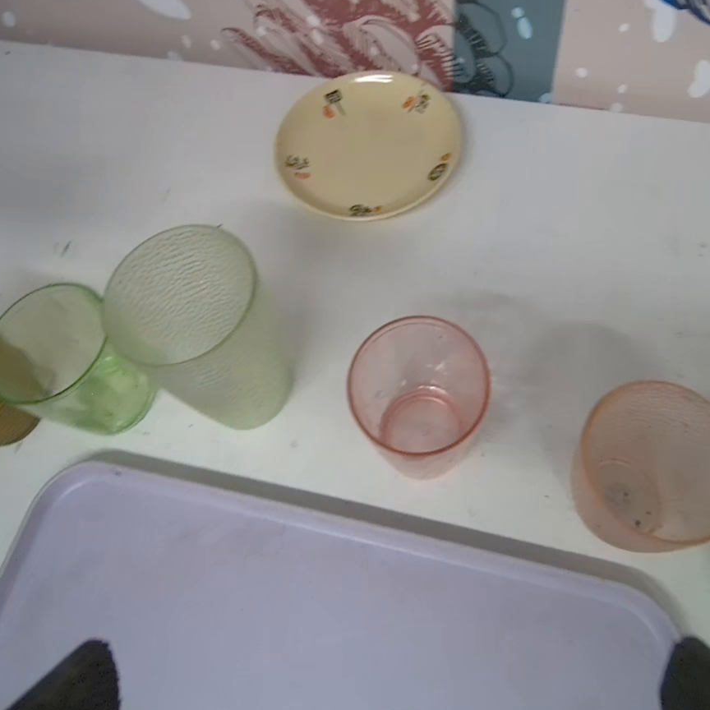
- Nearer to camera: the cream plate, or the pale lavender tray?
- The pale lavender tray
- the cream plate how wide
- 15.1 cm
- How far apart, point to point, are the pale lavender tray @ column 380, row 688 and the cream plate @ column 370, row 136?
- 37.8 cm
